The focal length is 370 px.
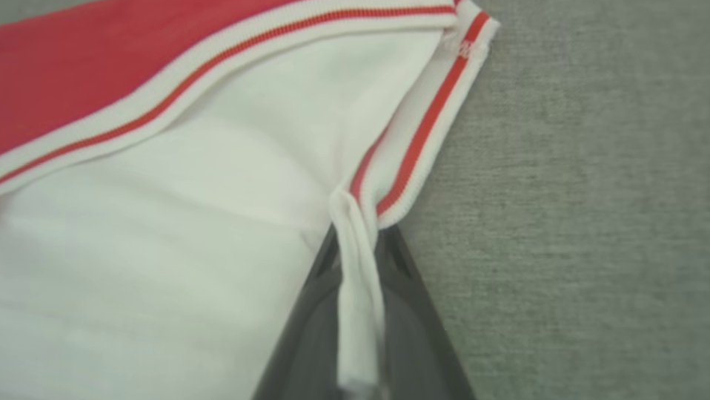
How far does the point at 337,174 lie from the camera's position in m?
0.102

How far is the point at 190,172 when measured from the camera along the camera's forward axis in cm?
11.0

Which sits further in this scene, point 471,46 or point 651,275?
point 471,46

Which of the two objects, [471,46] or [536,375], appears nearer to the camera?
[536,375]

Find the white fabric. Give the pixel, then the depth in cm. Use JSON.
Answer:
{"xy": [171, 186], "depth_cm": 10.9}

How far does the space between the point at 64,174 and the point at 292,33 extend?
8.6cm

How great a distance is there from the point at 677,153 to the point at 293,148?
10.5 cm

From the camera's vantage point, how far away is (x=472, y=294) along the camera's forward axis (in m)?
0.091

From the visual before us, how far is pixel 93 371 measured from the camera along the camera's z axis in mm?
96

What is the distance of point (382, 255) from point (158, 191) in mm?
72

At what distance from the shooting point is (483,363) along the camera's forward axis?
8.6 centimetres

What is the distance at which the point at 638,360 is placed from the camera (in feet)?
0.272

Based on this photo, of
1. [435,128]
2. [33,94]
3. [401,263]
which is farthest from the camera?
[33,94]

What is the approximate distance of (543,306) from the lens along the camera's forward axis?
0.088 metres

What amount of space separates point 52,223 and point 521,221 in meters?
0.137

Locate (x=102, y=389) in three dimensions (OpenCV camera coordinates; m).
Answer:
(-0.067, 0.051, 0.095)

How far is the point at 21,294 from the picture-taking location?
10.5 centimetres

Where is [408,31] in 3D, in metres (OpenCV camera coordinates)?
(0.016, -0.051, 0.109)
